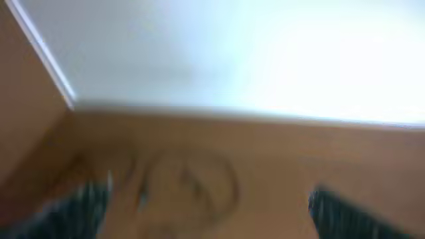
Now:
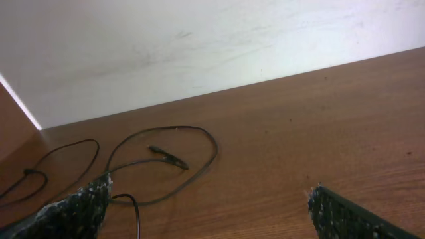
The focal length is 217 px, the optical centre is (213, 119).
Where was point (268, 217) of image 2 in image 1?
out of view
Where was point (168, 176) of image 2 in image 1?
[196, 208]
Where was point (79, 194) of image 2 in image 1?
on the gripper
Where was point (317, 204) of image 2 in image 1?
on the gripper
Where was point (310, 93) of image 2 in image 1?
[326, 152]
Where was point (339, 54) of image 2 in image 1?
[366, 113]
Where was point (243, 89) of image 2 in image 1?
[269, 119]
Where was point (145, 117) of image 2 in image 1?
[176, 123]
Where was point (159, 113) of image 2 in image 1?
[189, 122]
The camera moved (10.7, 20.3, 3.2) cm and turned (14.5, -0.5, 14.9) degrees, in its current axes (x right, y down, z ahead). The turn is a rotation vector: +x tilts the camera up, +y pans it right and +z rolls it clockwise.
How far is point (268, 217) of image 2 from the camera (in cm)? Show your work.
Match in image 1: out of view, so can't triangulate
Depth by eye: about 26.3 cm
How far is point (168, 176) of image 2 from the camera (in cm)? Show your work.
Match in image 1: (196, 208)
Lens distortion: small
Without the rotation = (196, 208) rotated by (-14.5, 0.5, -14.9) degrees = (230, 282)
Disparity in y = 282 - 176 = 106 px
Pixels from centre = 282 - 119 = 163 px
Depth = (focal length * move down - pixels from centre * move ahead) / disparity = (217 * 20.3 - 163 * 3.2) / 106 = (4405.1 - 521.6) / 106 = 3883.5 / 106 = 36.6 cm
